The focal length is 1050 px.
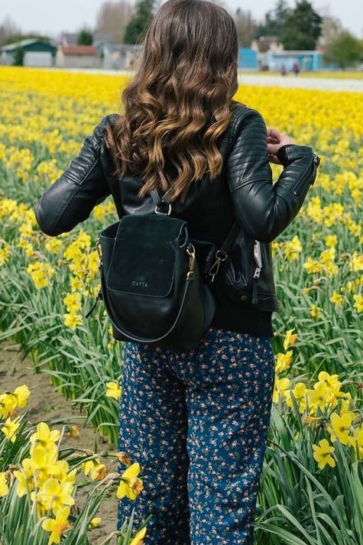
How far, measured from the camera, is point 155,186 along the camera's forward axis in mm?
2607

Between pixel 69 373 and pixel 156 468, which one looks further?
pixel 69 373

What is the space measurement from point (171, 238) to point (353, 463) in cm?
93

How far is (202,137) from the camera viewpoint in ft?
8.24

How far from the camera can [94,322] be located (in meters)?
4.62

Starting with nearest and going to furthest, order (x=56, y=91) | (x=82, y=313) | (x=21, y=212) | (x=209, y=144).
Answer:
(x=209, y=144)
(x=82, y=313)
(x=21, y=212)
(x=56, y=91)

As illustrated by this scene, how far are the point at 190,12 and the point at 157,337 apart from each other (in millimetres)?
781

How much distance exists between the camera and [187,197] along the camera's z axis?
257 centimetres

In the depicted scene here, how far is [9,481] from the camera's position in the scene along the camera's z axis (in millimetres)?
2980

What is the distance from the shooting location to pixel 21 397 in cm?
295

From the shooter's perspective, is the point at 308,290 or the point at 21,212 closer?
the point at 308,290

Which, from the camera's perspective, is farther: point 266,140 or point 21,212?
point 21,212

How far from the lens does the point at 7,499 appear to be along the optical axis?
8.81 ft

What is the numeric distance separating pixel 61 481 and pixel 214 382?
1.50 feet

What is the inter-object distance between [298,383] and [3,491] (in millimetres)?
1199

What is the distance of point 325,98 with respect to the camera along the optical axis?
22.7 m

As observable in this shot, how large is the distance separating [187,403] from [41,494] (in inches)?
20.3

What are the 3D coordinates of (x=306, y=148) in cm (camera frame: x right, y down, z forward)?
(33, -33, 280)

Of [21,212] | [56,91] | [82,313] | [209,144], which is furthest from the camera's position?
[56,91]

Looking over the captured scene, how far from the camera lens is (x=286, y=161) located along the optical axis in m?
2.70

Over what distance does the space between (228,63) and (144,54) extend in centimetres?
21

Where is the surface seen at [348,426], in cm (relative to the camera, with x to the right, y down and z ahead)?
(48, 44, 303)

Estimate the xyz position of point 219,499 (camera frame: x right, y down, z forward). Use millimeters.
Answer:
(97, 575, 2712)
